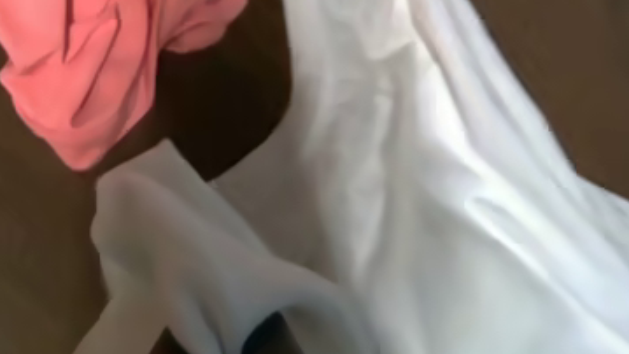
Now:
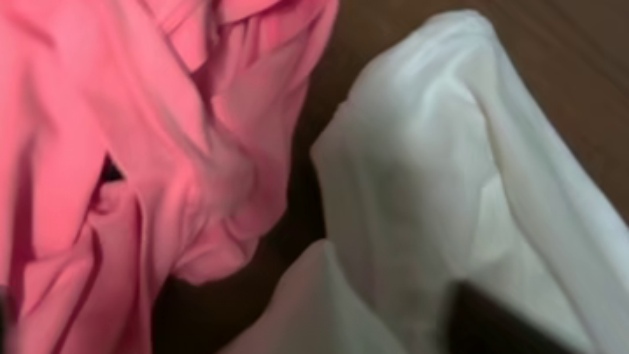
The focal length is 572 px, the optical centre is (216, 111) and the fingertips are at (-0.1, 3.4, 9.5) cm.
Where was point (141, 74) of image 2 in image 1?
out of view
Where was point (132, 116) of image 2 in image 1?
out of view
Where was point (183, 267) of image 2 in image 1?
[177, 36]
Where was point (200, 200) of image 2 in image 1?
out of view
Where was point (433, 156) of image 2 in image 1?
out of view
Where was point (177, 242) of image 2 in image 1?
[176, 14]
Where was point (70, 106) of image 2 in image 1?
out of view
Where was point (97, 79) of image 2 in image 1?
out of view
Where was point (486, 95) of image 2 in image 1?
out of view
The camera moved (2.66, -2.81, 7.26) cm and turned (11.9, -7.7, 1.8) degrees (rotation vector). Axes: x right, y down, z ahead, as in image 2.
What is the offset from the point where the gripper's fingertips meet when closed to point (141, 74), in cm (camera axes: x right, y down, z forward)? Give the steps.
Same point in image 1: out of view, so can't triangulate
Depth by eye ≈ 16.9 cm
Right of the camera = (x - centre x) · depth / focal length = (141 - 216) · 16.9 / 572 = -2.2 cm
Down from the camera = (y - centre y) · depth / focal length = (74 - 111) · 16.9 / 572 = -1.1 cm
From the fingertips = (right, down, depth) - fingertips = (-2.2, -1.1, 16.9) - (-0.1, 3.4, 9.5) = (-2.1, -4.5, 7.4) cm
If I closed now, would that point be between the fingertips? no
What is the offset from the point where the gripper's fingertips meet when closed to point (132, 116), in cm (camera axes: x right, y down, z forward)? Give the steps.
Same point in image 1: out of view, so can't triangulate
Depth by eye ≈ 16.3 cm
Right of the camera = (x - centre x) · depth / focal length = (132 - 216) · 16.3 / 572 = -2.4 cm
Down from the camera = (y - centre y) · depth / focal length = (116 - 111) · 16.3 / 572 = 0.1 cm
From the fingertips = (right, down, depth) - fingertips = (-2.4, 0.1, 16.3) - (-0.1, 3.4, 9.5) = (-2.3, -3.3, 6.8) cm
If I closed now, would that point be between the fingertips? no
